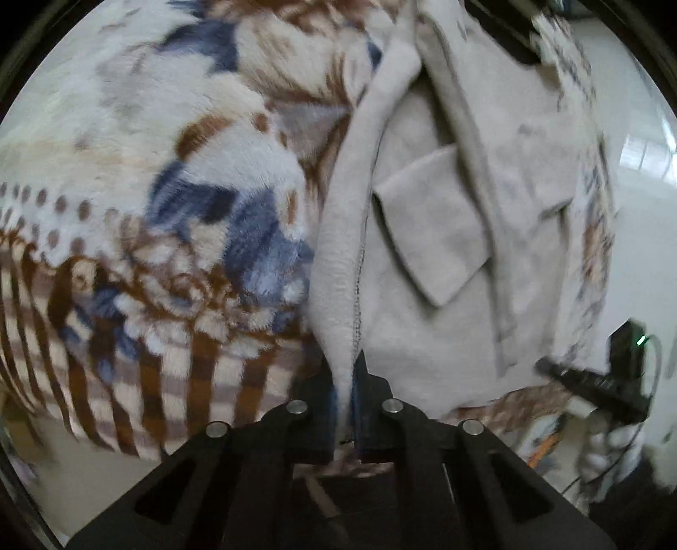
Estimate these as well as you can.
dist pixel x=537, y=266 to the patterned fleece blanket seen at x=178, y=237:
0.272m.
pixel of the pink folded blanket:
No pink folded blanket visible.
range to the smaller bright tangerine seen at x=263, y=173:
No smaller bright tangerine visible.
pixel x=416, y=132 z distance from camera:
0.136m.
